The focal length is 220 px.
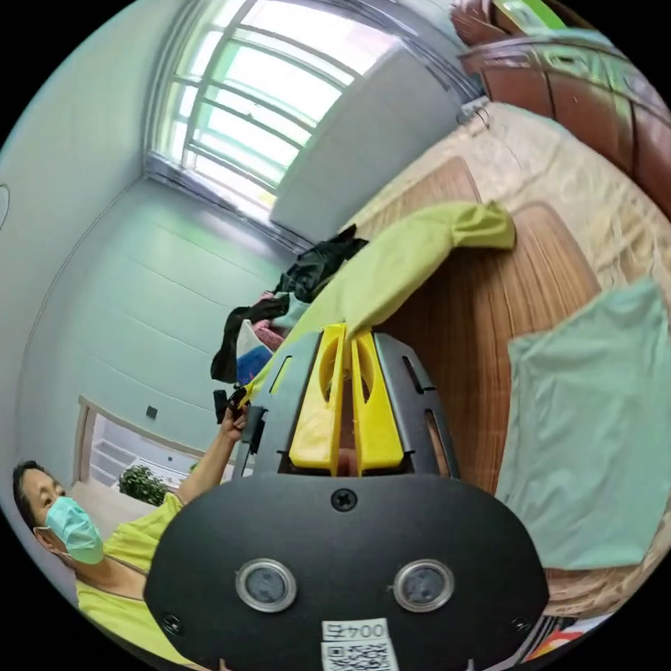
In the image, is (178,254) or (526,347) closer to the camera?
(526,347)

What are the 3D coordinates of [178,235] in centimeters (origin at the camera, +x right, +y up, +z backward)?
(-207.0, 130.3, -226.3)

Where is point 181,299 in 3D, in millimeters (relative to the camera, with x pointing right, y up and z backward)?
(-1837, 418, -2206)

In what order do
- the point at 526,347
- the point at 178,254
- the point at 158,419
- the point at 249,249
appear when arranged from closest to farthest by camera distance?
the point at 526,347 < the point at 158,419 < the point at 178,254 < the point at 249,249

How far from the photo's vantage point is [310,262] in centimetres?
116.3

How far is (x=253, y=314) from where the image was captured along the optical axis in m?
1.119

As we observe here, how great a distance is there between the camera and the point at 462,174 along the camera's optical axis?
0.661 metres

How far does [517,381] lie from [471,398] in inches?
3.91

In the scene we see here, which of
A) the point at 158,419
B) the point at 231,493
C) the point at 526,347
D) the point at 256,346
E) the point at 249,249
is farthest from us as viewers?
the point at 249,249

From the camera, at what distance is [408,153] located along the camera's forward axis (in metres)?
1.520

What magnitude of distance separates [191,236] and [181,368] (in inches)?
66.68

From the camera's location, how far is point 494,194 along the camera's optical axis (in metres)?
0.491

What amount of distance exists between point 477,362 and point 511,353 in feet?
0.258

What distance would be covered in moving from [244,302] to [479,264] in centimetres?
266.8

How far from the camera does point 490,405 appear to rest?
1.093ft

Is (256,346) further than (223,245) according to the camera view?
No

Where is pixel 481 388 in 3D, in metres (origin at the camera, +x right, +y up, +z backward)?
(0.287, -0.105, -0.365)

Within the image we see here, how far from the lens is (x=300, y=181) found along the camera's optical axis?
82.13 inches

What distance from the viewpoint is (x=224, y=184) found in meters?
2.326

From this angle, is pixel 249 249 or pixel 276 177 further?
pixel 249 249

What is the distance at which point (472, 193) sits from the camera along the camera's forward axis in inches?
22.82

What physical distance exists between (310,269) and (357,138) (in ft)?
5.059

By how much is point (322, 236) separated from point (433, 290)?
2472 millimetres
